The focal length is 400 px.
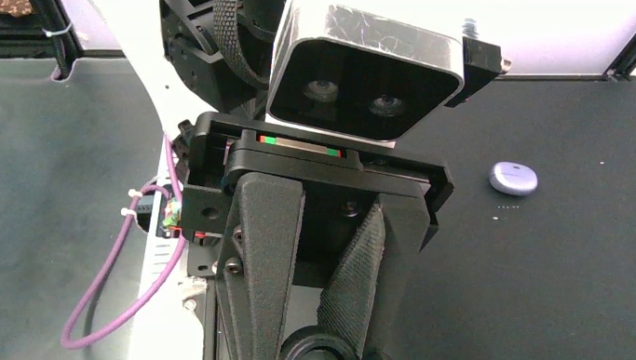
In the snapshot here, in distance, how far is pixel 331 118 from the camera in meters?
0.121

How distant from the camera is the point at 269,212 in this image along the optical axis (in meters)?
0.123

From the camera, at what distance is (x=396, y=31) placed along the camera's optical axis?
0.088m

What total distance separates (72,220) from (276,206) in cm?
44.5

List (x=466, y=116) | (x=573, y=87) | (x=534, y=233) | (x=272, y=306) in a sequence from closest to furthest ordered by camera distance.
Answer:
(x=272, y=306), (x=534, y=233), (x=466, y=116), (x=573, y=87)

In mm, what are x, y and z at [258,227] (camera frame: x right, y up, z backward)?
(-18, -14, -122)

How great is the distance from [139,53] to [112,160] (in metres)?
0.221

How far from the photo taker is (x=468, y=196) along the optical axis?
1.787 feet

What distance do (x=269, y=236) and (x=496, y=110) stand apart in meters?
0.630

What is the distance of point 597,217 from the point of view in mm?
543

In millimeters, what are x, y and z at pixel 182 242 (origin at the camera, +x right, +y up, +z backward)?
(-142, -65, -422)

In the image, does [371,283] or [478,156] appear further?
[478,156]

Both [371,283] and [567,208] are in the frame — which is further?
[567,208]

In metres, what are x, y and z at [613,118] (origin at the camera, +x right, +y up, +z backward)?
(0.496, 0.103, -0.670)

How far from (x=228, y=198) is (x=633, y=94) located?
84.4 cm

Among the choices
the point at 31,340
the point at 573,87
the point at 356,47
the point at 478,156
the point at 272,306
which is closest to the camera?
the point at 356,47

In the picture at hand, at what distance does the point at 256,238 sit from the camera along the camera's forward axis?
0.400ft

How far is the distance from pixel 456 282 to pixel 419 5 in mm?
431

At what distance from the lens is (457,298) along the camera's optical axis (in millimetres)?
457

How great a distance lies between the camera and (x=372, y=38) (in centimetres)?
8.6

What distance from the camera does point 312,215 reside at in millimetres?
142

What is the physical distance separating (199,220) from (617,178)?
2.146ft

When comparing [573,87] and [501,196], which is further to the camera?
[573,87]
